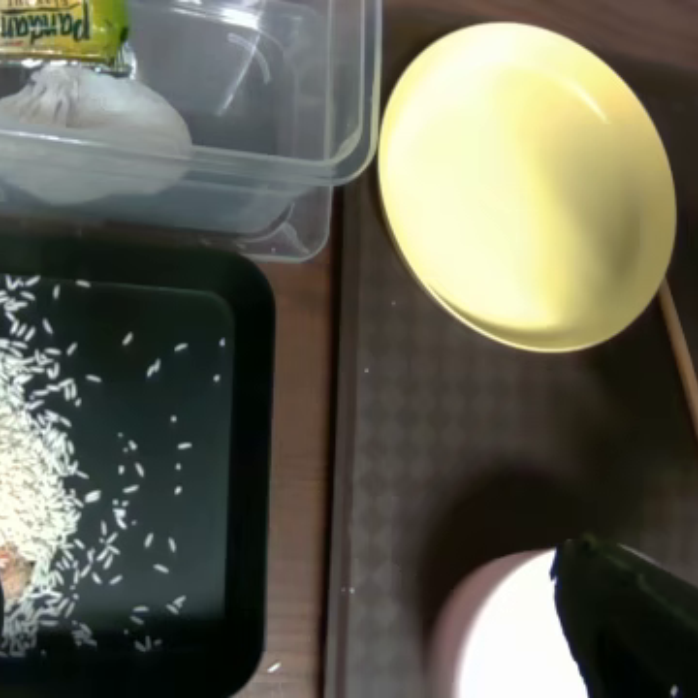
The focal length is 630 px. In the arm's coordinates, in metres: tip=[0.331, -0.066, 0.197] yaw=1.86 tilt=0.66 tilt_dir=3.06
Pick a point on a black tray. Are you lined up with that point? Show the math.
Black tray: pixel (179, 297)
Spot straight below the gripper: (149, 487)
Error right in the picture ≈ 0.010 m
Error up in the picture ≈ 0.091 m
Picture right, in the arm's axes = (cos(yaw), sin(yaw)) = (cos(1.86), sin(1.86)) = (-0.285, 0.958)
Picture up, in the arm's axes = (-sin(yaw), cos(yaw)) = (-0.958, -0.285)
Move = error right · picture right + error up · picture up = 0.010 · (-0.285, 0.958) + 0.091 · (-0.958, -0.285) = (-0.090, -0.016) m
Target = tip + move = (0.331, -0.066) + (-0.090, -0.016) = (0.241, -0.082) m
Length of the move = √((-0.090)² + (-0.016)²) = 0.091 m
Lined up (within 0.02 m)? 0.091 ≥ 0.02, so no
